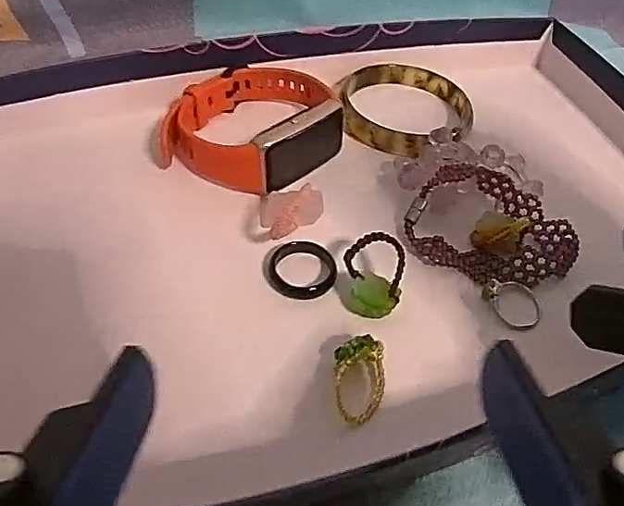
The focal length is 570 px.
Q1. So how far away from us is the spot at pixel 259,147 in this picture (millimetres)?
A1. roughly 193 mm

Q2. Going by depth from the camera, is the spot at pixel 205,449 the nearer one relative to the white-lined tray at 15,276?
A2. yes

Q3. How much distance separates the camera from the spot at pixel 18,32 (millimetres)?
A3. roughly 276 mm

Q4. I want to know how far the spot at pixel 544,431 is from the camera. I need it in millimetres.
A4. roughly 83 mm

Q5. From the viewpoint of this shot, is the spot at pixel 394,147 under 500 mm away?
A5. yes

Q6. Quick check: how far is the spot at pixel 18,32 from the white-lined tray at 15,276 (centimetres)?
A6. roughly 17.7 cm

